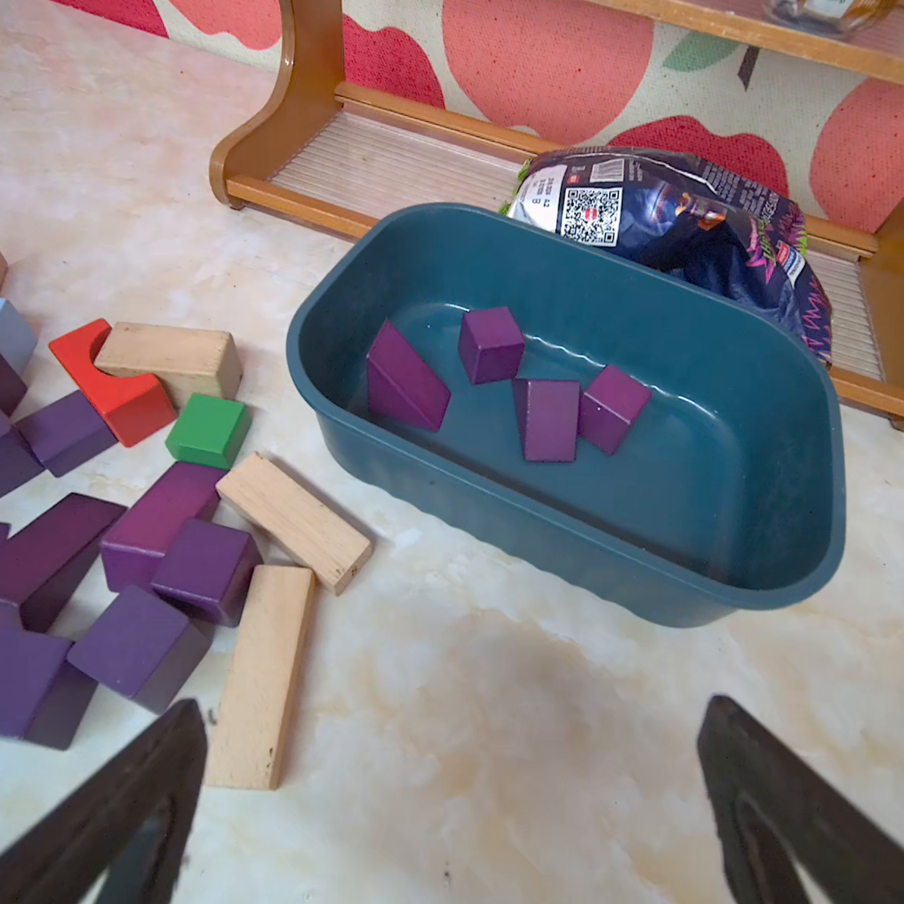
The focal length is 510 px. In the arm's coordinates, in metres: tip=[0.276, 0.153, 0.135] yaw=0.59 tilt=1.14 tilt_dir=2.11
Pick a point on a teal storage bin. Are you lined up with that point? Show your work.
Teal storage bin: at (582, 544)
Going straight down, the gripper lands at: (416, 799)
Error right in the picture ≈ 0.056 m
Error up in the picture ≈ 0.069 m
Picture right, in the arm's axes = (cos(yaw), sin(yaw)) = (cos(0.59), sin(0.59)) = (0.831, 0.556)
Picture up, in the arm's axes = (-sin(yaw), cos(yaw)) = (-0.556, 0.831)
Move = error right × picture right + error up × picture up = 0.056 × (0.831, 0.556) + 0.069 × (-0.556, 0.831) = (0.008, 0.088) m
Target = tip + move = (0.276, 0.153) + (0.008, 0.088) = (0.284, 0.241) m
Length of the move = √(0.008² + 0.088²) = 0.088 m
Lined up (within 0.02 m)? 0.088 ≥ 0.02, so no
